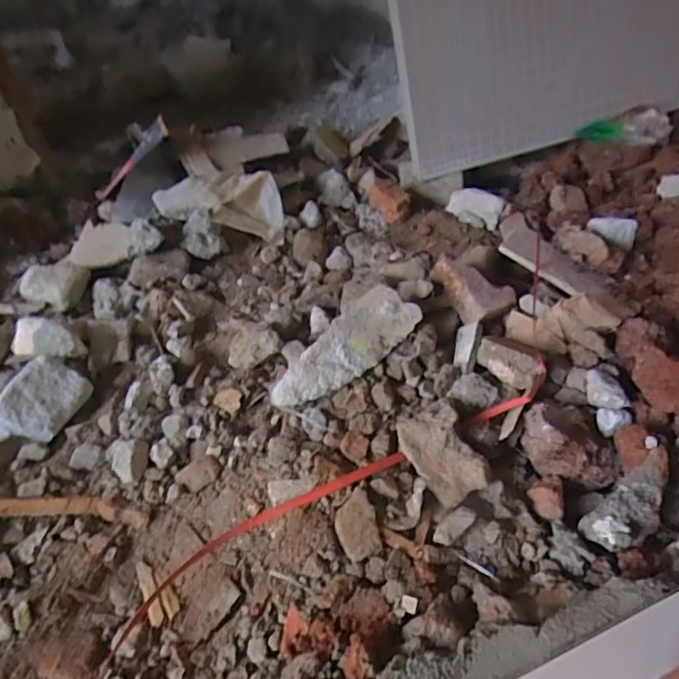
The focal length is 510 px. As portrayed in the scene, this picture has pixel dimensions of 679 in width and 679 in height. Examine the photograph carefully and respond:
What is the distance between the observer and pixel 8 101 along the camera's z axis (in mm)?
829

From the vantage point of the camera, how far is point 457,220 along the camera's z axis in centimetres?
85.3

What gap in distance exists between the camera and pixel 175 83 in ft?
4.64

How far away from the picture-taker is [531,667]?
1.215 feet

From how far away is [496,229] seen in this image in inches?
33.06

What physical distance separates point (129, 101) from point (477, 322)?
1.17 m

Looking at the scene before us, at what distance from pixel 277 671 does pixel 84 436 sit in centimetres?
34.3

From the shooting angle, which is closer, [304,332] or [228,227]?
[304,332]

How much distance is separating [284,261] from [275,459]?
14.32 inches

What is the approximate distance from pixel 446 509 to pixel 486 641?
12.8cm

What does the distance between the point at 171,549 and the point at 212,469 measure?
8.4 centimetres

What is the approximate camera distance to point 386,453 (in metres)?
0.55

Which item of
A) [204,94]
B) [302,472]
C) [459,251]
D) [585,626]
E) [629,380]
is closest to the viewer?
[585,626]

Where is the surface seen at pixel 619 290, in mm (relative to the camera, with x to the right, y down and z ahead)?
(373, -65, 680)

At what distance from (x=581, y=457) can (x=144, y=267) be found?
60.5 centimetres

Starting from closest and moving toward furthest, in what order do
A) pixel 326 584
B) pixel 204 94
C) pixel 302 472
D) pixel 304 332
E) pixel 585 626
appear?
1. pixel 585 626
2. pixel 326 584
3. pixel 302 472
4. pixel 304 332
5. pixel 204 94

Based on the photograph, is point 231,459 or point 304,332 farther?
point 304,332

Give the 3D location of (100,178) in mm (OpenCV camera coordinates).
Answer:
(-452, -305, 983)

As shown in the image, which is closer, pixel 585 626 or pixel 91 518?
pixel 585 626

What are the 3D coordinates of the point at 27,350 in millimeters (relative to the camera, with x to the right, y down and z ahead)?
(-367, 13, 613)

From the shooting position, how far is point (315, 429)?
0.56m

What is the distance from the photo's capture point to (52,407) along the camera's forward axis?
591 mm

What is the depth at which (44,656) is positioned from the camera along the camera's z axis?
1.422 feet
